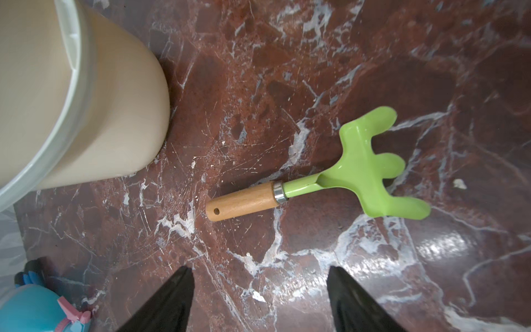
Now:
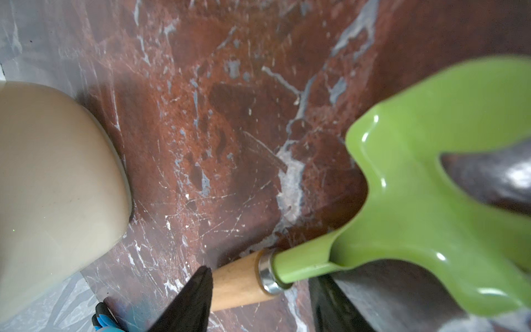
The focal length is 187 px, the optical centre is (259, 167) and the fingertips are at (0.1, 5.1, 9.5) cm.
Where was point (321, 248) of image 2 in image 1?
[312, 176]
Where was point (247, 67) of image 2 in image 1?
[295, 78]
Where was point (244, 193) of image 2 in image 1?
[268, 144]
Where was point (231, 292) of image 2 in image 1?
[248, 199]
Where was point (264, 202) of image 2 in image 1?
[280, 150]
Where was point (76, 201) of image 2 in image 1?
[144, 119]
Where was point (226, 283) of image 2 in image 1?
[246, 194]
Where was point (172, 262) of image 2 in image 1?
[180, 198]
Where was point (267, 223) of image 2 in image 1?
[277, 163]
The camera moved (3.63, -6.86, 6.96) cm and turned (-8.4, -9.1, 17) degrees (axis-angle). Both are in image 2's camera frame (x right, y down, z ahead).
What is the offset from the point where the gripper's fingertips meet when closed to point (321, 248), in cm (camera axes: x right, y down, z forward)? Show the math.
In image 1: (312, 176)
Lens distortion: small
With the camera's turn undone = (312, 176) rotated by (8.4, 9.1, -17) degrees = (342, 127)
Disparity in y = 127 − 248 = -121 px
Pixels from centre = 127 − 167 = -40 px
Depth = (focal length × move down − pixels from centre × move ahead) / disparity = (187 × (-6.86) − (-40) × 6.96) / (-121) = (-1282.82 − (-278.4)) / (-121) = -1004.42 / (-121) = 8.3 cm
Right of the camera ≈ 2.8 cm
Down from the camera ≈ 3.3 cm
Offset = (right, down, depth) − fingertips = (2.8, 3.3, 8.3) − (0.1, 5.1, 9.5) = (2.7, -1.8, -1.2) cm
Between the fingers? no
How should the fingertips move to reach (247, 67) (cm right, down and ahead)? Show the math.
In image 1: (295, 78)
Lens distortion: small
With the camera's turn undone = (295, 78) rotated by (8.4, 9.1, -17) degrees = (295, 25)
Disparity in x = 295 − 247 = 48 px
Pixels from centre = 295 − 259 = 36 px
Depth = (focal length × move right − pixels from centre × move ahead) / disparity = (187 × 3.63 − 36 × 6.96) / 48 = (678.81 − 250.56) / 48 = 428.25 / 48 = 8.9 cm
Right of the camera ≈ -0.6 cm
Down from the camera ≈ -4.4 cm
Offset = (right, down, depth) − fingertips = (-0.6, -4.4, 8.9) − (0.1, 5.1, 9.5) = (-0.7, -9.5, -0.6) cm
Between the fingers? no
